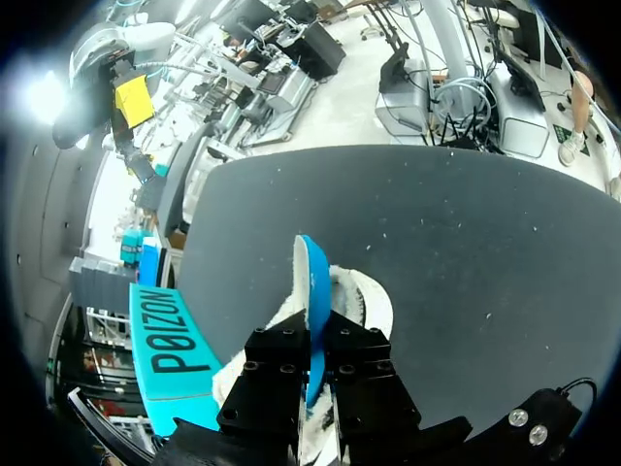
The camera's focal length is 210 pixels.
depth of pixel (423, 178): 16 centimetres
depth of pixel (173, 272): 143 centimetres
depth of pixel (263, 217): 28 centimetres
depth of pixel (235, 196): 36 centimetres
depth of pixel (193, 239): 47 centimetres
